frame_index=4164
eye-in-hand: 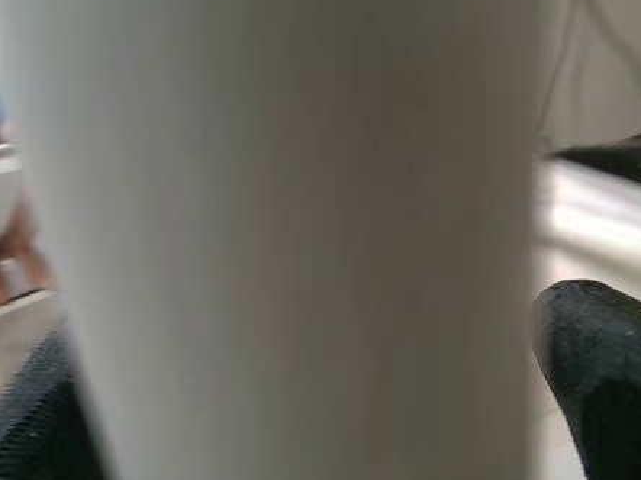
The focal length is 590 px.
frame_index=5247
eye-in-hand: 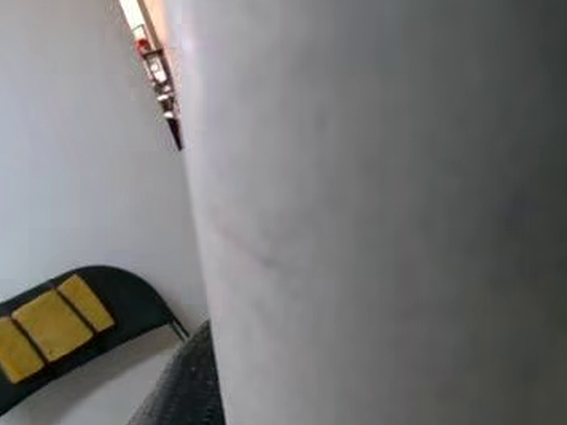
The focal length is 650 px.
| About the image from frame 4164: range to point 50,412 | 62 mm. |
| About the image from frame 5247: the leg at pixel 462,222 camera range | 49 mm. |
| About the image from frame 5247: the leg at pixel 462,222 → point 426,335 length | 11 mm. |
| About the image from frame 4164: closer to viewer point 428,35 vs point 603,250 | Point 428,35. |
